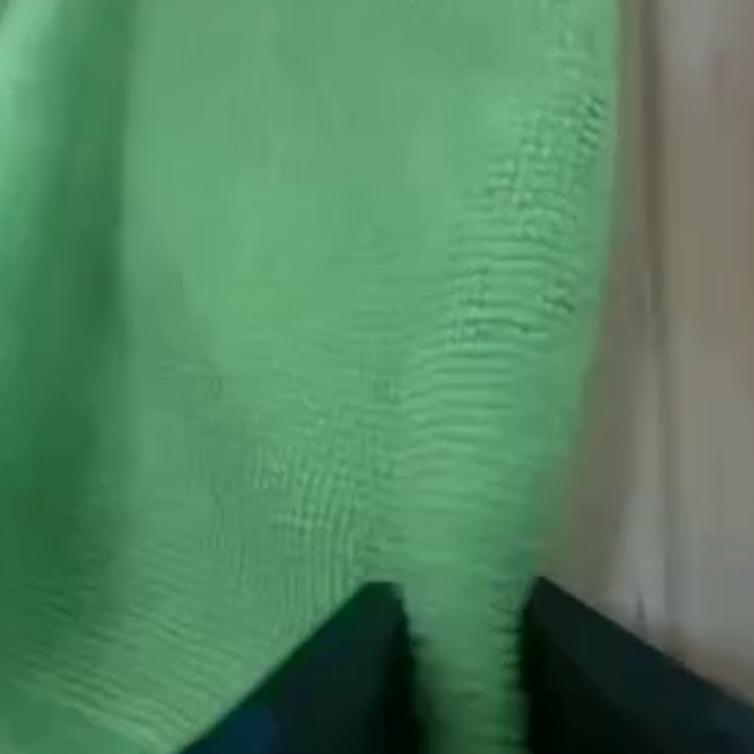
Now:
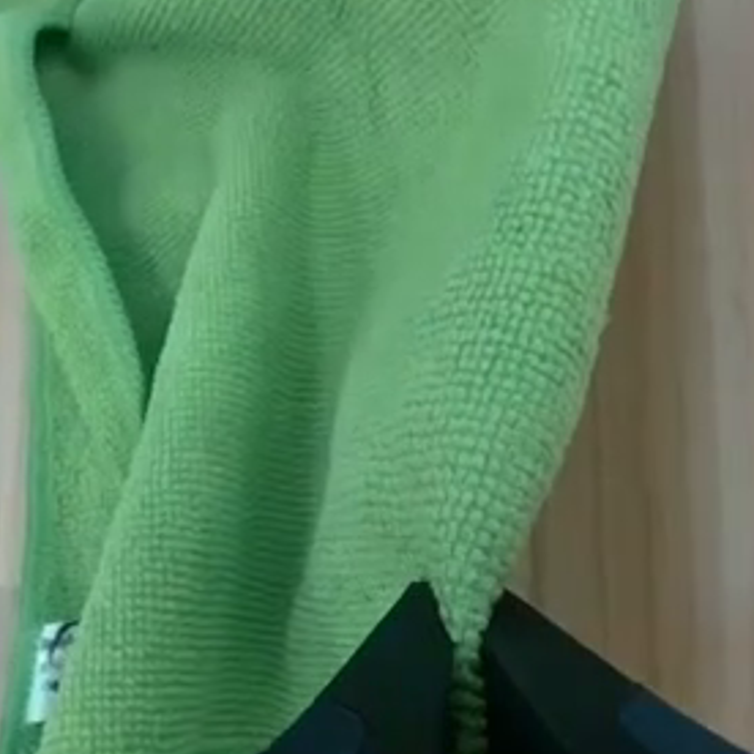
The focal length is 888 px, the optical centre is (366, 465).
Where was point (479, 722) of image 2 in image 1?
on the gripper
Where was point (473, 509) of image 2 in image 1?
moved
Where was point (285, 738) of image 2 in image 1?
on the gripper
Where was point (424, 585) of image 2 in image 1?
on the gripper
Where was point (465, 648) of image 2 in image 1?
on the gripper
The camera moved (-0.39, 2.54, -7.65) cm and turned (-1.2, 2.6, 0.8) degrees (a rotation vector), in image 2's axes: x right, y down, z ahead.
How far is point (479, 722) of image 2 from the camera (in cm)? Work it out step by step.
In image 1: it moves with the camera, so can't triangulate
Estimated depth ≈ 8.8 cm
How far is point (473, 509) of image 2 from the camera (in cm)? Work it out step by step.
In image 1: it moved, so can't triangulate
Estimated depth ≈ 10.2 cm
